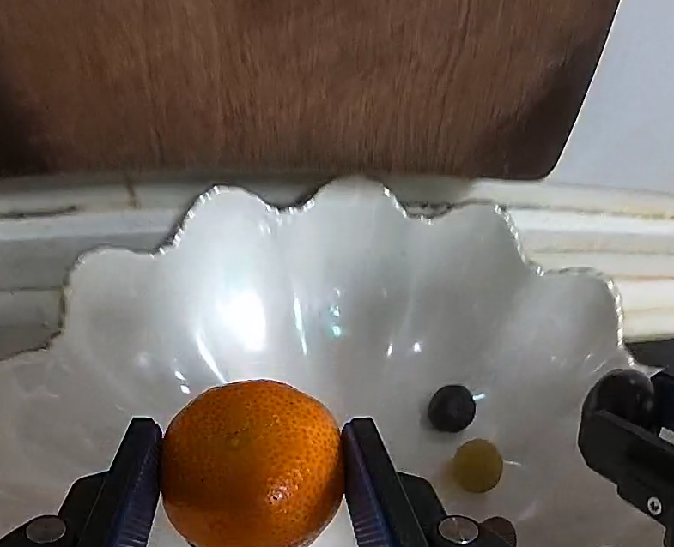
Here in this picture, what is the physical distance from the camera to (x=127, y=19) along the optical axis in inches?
5.64

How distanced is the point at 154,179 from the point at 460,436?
187 mm

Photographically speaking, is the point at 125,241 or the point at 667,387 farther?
the point at 125,241

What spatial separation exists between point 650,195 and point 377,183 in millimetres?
182

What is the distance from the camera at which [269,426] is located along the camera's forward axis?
10.8 cm

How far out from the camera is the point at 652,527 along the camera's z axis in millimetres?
176

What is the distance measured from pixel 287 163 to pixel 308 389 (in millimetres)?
104

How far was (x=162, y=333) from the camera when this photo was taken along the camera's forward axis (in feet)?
0.693

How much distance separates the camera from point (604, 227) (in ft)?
0.934

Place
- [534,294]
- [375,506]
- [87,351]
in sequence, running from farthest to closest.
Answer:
[534,294], [87,351], [375,506]

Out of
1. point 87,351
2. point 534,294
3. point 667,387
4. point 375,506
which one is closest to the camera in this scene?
point 375,506

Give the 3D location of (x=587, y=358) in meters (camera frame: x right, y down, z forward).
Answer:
(0.117, 0.037, 0.222)

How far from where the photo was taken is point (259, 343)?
23.7 cm

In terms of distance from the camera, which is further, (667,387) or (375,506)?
(667,387)

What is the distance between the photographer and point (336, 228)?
0.240 metres

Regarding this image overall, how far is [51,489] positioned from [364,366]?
5.88 inches

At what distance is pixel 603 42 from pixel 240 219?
0.543 feet

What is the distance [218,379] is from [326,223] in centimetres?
8.5

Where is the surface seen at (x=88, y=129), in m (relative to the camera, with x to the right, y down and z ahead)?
(-0.089, -0.054, 0.173)

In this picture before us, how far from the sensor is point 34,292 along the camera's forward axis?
10.24 inches

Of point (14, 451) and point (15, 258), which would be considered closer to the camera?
point (14, 451)

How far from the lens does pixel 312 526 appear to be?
0.104m

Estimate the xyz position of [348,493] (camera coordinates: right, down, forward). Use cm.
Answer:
(0.4, 4.8, 10.9)
